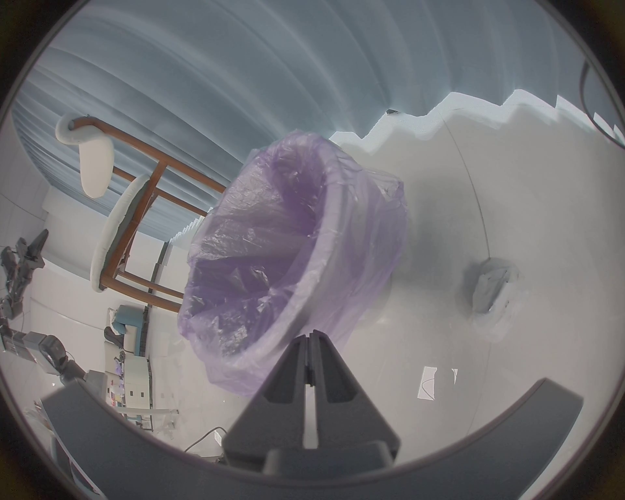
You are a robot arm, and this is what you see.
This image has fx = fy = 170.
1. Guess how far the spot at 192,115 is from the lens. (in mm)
363 mm.
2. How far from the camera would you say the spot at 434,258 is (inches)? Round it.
9 in.
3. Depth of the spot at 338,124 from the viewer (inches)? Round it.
17 in.
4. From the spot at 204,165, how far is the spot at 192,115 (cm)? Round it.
26 cm.
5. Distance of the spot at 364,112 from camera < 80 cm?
Yep.
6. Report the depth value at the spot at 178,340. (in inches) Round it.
32 in.
